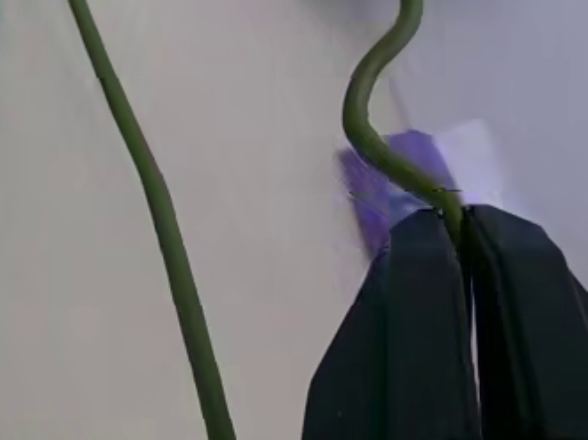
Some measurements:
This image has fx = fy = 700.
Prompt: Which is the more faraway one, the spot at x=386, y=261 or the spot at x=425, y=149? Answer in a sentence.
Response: Between the spot at x=386, y=261 and the spot at x=425, y=149, the greater distance from the camera belongs to the spot at x=425, y=149.

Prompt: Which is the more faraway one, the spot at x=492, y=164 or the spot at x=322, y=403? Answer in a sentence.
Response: Between the spot at x=492, y=164 and the spot at x=322, y=403, the greater distance from the camera belongs to the spot at x=492, y=164.

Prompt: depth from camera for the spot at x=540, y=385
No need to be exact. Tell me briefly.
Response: The spot at x=540, y=385 sits 0.06 metres from the camera.

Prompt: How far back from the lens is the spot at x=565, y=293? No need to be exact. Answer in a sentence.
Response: From where the picture was taken, the spot at x=565, y=293 is about 0.07 metres away.

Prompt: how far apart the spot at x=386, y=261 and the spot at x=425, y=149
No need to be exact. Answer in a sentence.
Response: distance from the spot at x=386, y=261 to the spot at x=425, y=149 is roughly 0.45 metres

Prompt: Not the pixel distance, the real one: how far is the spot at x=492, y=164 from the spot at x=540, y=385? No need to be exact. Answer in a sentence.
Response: The estimated distance from the spot at x=540, y=385 to the spot at x=492, y=164 is 0.52 metres.

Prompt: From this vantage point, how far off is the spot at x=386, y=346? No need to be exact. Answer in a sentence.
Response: From where the picture was taken, the spot at x=386, y=346 is about 0.07 metres away.

